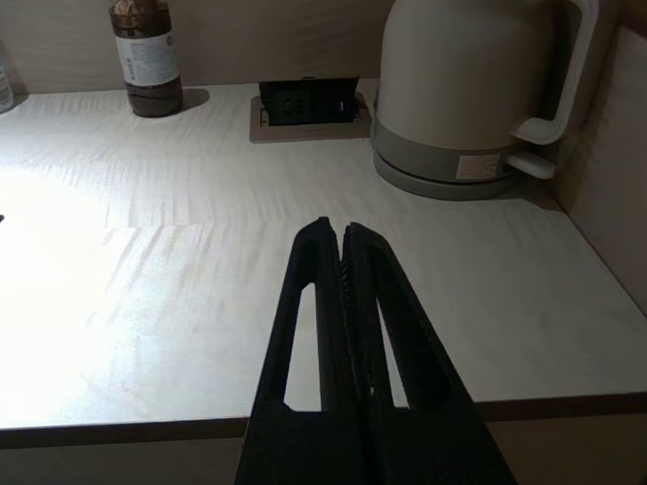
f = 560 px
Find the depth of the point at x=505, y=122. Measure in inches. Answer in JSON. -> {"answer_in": 18.1}
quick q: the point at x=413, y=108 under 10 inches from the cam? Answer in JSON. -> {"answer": false}
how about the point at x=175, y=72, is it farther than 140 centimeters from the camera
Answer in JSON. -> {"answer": false}
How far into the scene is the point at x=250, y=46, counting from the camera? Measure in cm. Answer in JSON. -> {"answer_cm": 70.9}
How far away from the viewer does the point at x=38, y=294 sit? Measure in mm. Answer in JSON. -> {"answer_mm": 401}
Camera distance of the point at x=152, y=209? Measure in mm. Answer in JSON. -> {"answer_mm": 495}
